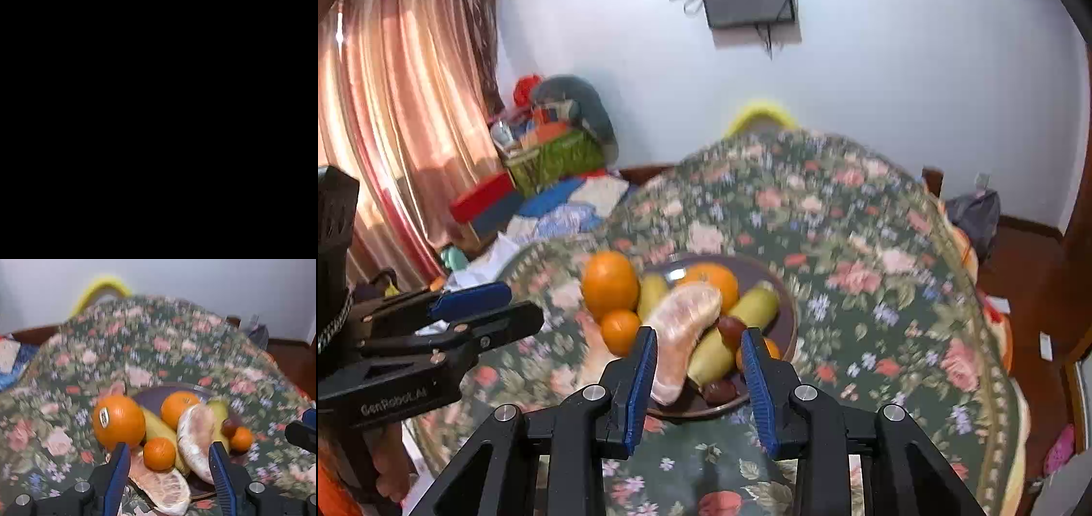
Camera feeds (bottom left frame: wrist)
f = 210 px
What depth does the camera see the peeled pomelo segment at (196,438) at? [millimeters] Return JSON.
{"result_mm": 225}

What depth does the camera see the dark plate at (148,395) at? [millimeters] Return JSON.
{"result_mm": 332}

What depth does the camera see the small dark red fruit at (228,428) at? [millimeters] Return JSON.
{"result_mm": 244}

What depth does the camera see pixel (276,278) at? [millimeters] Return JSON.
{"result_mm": 1432}

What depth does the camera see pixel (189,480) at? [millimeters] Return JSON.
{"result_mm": 236}

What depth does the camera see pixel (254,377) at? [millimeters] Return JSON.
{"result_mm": 434}

